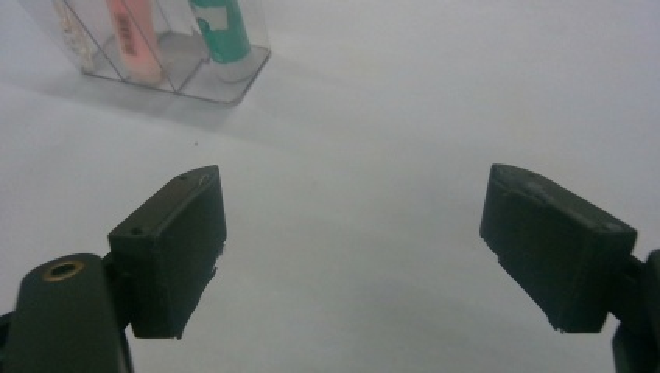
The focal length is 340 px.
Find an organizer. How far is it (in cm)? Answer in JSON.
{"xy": [179, 47], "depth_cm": 18.0}
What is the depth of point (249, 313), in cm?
14.4
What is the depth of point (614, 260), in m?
0.066
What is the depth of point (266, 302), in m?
0.146
